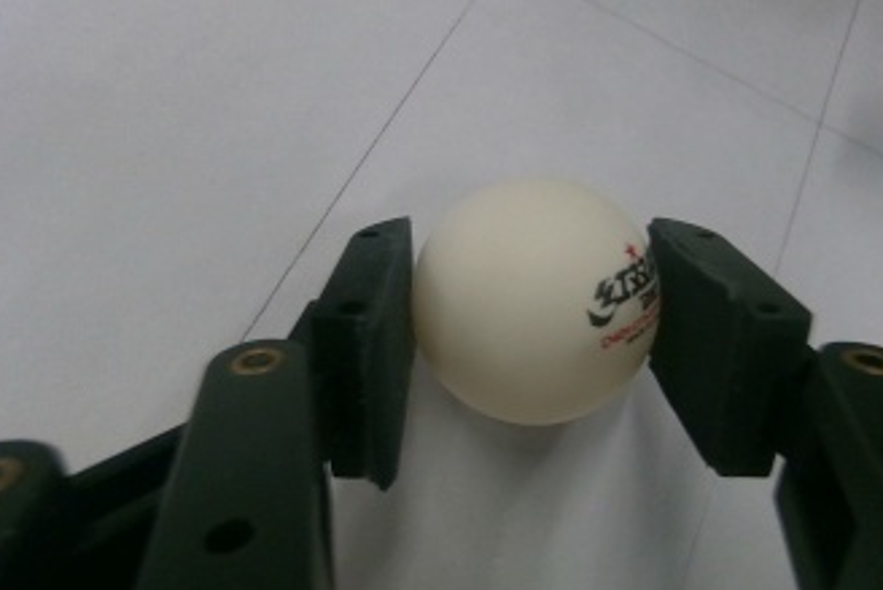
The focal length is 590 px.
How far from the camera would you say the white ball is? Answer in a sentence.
Its depth is about 7 centimetres.
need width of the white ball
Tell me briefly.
About 3 centimetres across.
